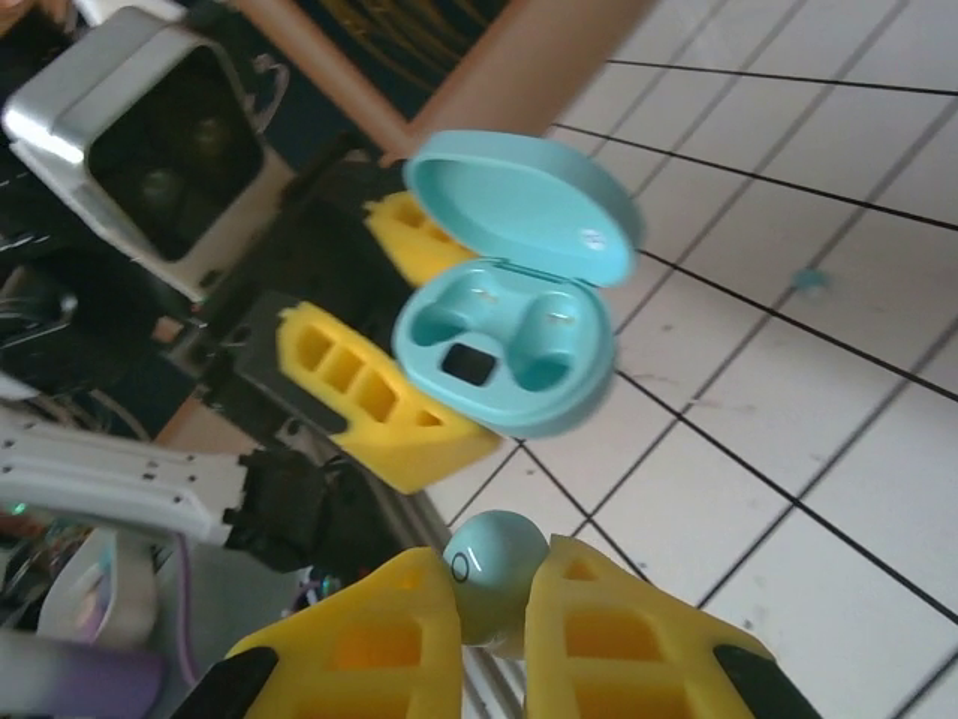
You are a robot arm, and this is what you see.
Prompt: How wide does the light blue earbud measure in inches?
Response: 0.5 in

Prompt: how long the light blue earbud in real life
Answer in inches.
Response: 0.7 in

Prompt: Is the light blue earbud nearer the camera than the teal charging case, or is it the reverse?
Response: The light blue earbud

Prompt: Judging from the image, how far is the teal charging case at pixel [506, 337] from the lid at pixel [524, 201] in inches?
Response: 1.2 in

